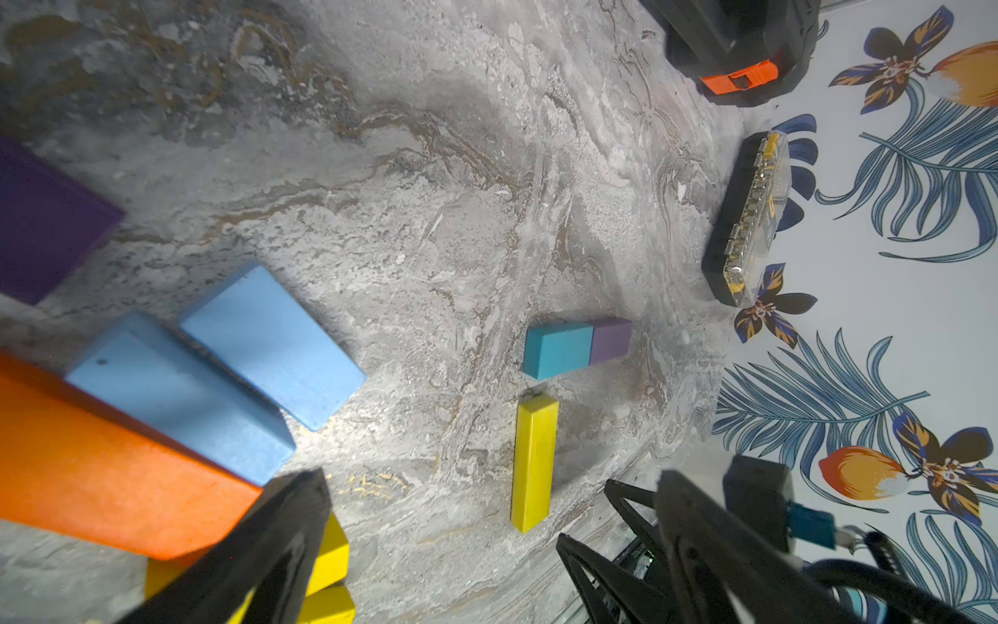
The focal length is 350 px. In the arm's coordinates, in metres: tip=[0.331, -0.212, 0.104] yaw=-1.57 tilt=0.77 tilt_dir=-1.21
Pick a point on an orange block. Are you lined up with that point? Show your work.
Orange block: pixel (109, 458)
Where the gripper would land if it went straight down: (358, 378)
Offset right in the picture ≈ -0.077 m
Offset up in the picture ≈ 0.005 m, after correcting for the viewing angle (in raw pixels, the point is below the landing spot)
Picture right, in the arm's axes = (cos(yaw), sin(yaw)) = (cos(-1.57), sin(-1.57)) = (0.001, -1.000)
Picture up, in the arm's axes = (-sin(yaw), cos(yaw)) = (1.000, 0.001)
Move = offset right × picture right + offset up × picture up = -0.077 × (0.001, -1.000) + 0.005 × (1.000, 0.001) = (0.005, 0.077) m
Goal = tip + move = (0.331, -0.212) + (0.005, 0.077) = (0.336, -0.135) m
Distance to move = √(0.005² + 0.077²) = 0.077 m
Lined up (within 0.02 m)? 0.077 ≥ 0.02, so no
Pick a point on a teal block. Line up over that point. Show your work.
Teal block: pixel (556, 352)
Where the gripper would land if it went straight down: (358, 378)
Offset right in the picture ≈ 0.127 m
Offset up in the picture ≈ -0.016 m, after correcting for the viewing angle (in raw pixels, the point is above the landing spot)
Picture right, in the arm's axes = (cos(yaw), sin(yaw)) = (cos(-1.57), sin(-1.57)) = (0.001, -1.000)
Picture up, in the arm's axes = (-sin(yaw), cos(yaw)) = (1.000, 0.001)
Move = offset right × picture right + offset up × picture up = 0.127 × (0.001, -1.000) + (-0.016) × (1.000, 0.001) = (-0.016, -0.127) m
Goal = tip + move = (0.331, -0.212) + (-0.016, -0.127) = (0.315, -0.339) m
Distance to move = √((-0.016)² + (-0.127)²) = 0.128 m
Lined up before the move (within 0.02 m)? 0.128 ≥ 0.02, so no
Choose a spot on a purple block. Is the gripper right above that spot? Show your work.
Purple block: pixel (612, 339)
Where the gripper would land if it went straight down: (358, 378)
Offset right in the picture ≈ 0.198 m
Offset up in the picture ≈ -0.024 m, after correcting for the viewing angle (in raw pixels, the point is above the landing spot)
Picture right, in the arm's axes = (cos(yaw), sin(yaw)) = (cos(-1.57), sin(-1.57)) = (0.001, -1.000)
Picture up, in the arm's axes = (-sin(yaw), cos(yaw)) = (1.000, 0.001)
Move = offset right × picture right + offset up × picture up = 0.198 × (0.001, -1.000) + (-0.024) × (1.000, 0.001) = (-0.024, -0.198) m
Goal = tip + move = (0.331, -0.212) + (-0.024, -0.198) = (0.307, -0.410) m
Distance to move = √((-0.024)² + (-0.198)²) = 0.199 m
Lined up (within 0.02 m)? 0.199 ≥ 0.02, so no
